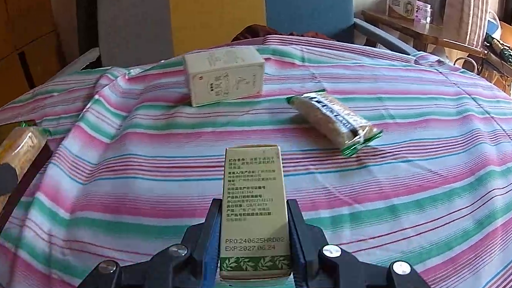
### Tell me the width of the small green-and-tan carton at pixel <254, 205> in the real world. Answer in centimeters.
2.9 centimeters

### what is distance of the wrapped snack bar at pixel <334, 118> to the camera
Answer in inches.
9.0 inches

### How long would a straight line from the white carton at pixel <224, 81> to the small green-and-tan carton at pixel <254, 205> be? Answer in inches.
8.1 inches

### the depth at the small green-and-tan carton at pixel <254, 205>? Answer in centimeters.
10.7 centimeters

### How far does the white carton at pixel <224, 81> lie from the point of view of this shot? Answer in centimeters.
28.1 centimeters

